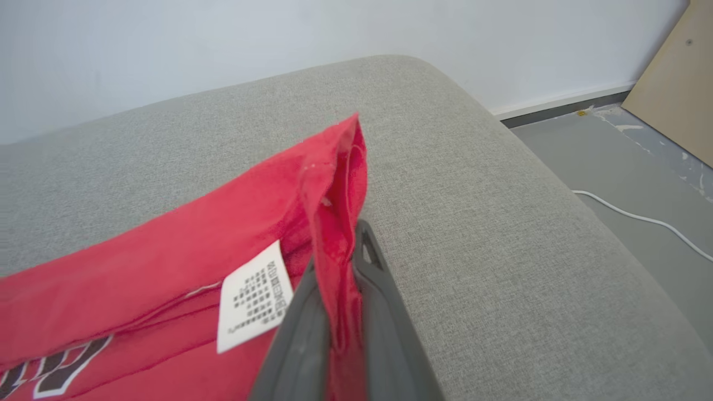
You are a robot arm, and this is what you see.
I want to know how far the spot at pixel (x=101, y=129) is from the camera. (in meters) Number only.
0.313
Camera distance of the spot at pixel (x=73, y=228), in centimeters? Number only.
20.8
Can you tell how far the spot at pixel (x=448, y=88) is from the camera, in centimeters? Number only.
32.6
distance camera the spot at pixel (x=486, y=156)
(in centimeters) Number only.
23.9
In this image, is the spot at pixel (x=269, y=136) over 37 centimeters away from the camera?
No.
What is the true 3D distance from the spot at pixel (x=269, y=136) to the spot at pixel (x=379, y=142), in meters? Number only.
0.108
